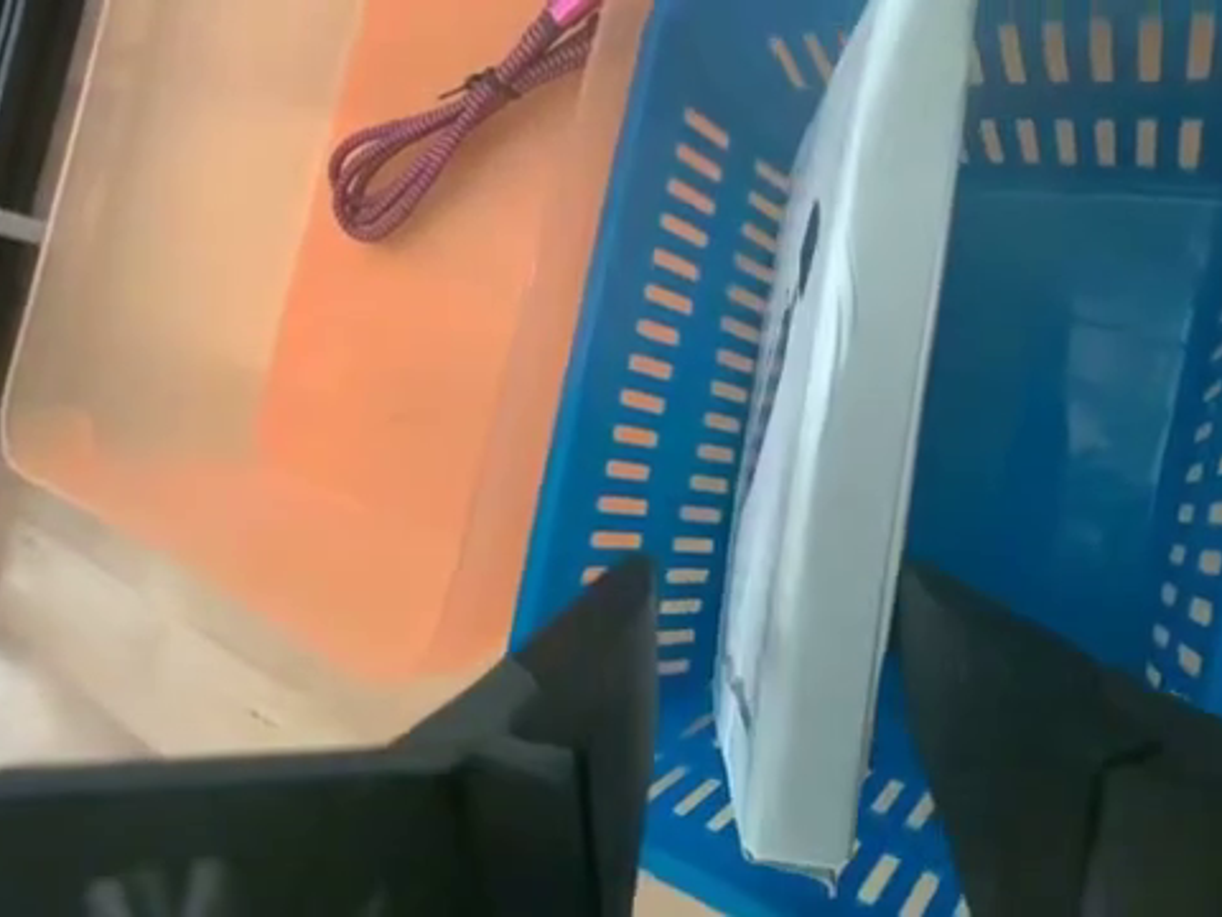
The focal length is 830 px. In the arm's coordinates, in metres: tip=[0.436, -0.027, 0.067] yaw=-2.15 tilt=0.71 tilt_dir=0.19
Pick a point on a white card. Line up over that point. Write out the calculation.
White card: at (843, 406)
Spot straight below the gripper: (814, 599)
Offset right in the picture ≈ 0.012 m
Offset up in the picture ≈ 0.021 m
Picture right, in the arm's axes = (cos(yaw), sin(yaw)) = (cos(-2.15), sin(-2.15)) = (-0.547, -0.837)
Picture up, in the arm's axes = (-sin(yaw), cos(yaw)) = (0.837, -0.547)
Move = offset right × picture right + offset up × picture up = 0.012 × (-0.547, -0.837) + 0.021 × (0.837, -0.547) = (0.011, -0.022) m
Goal = tip + move = (0.436, -0.027) + (0.011, -0.022) = (0.447, -0.049) m
Distance to move = √(0.011² + (-0.022)²) = 0.025 m
Lined up already (within 0.02 m)? 0.025 ≥ 0.02, so no
